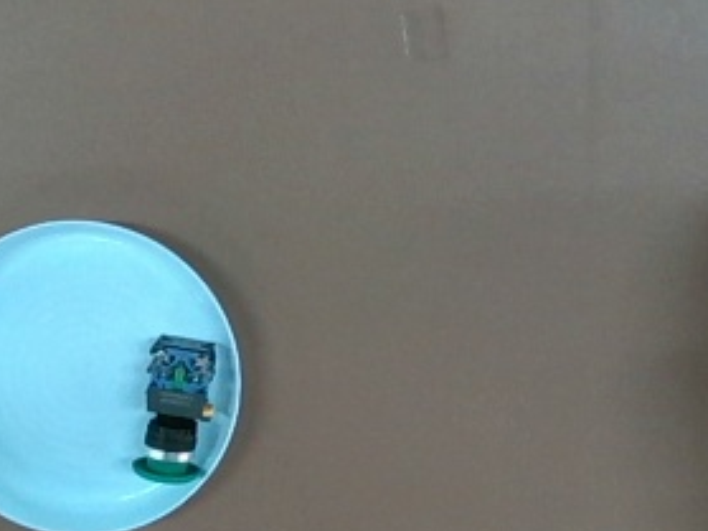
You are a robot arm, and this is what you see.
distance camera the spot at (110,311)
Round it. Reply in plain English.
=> The distance from the camera to the spot at (110,311) is 57 centimeters.
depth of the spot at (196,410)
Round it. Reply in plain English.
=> In this image, the depth of the spot at (196,410) is roughly 55 centimeters.
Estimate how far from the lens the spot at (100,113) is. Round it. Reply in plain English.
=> The estimated depth of the spot at (100,113) from the camera is 55 centimeters.
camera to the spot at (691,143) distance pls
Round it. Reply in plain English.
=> Looking through the camera, the spot at (691,143) is about 57 centimeters away.
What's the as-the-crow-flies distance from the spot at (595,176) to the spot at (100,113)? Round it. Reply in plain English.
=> From the spot at (595,176) to the spot at (100,113) it is 29 centimeters.
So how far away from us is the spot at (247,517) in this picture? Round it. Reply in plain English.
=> The distance between the lens and the spot at (247,517) is 59 centimeters.
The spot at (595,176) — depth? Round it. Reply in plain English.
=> The spot at (595,176) sits 57 centimeters from the camera.
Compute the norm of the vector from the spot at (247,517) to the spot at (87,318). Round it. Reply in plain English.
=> Between the spot at (247,517) and the spot at (87,318), the distance is 15 centimeters.
